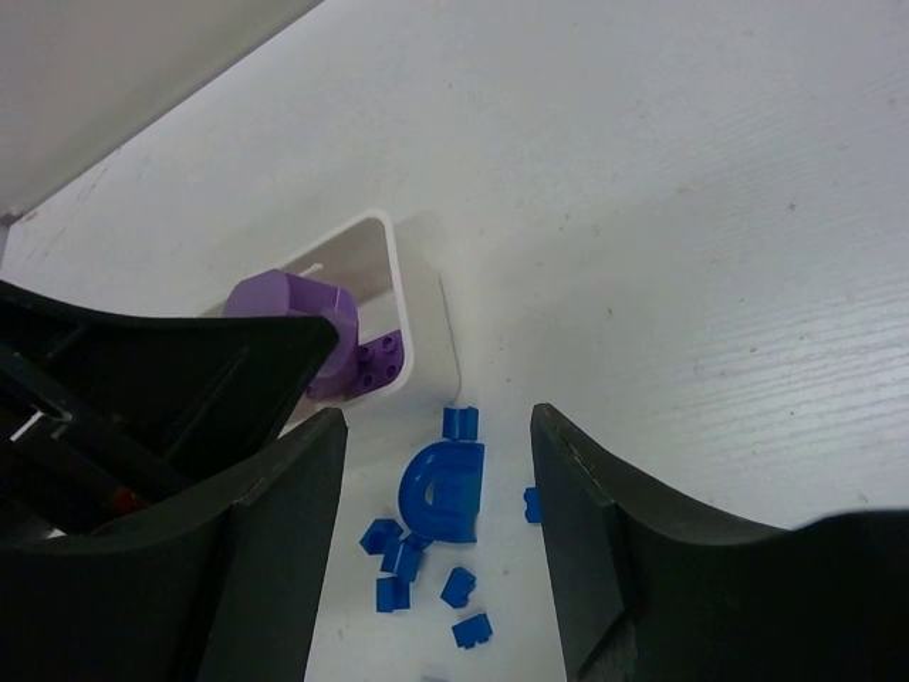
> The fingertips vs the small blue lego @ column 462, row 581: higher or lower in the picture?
higher
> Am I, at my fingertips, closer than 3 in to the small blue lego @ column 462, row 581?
no
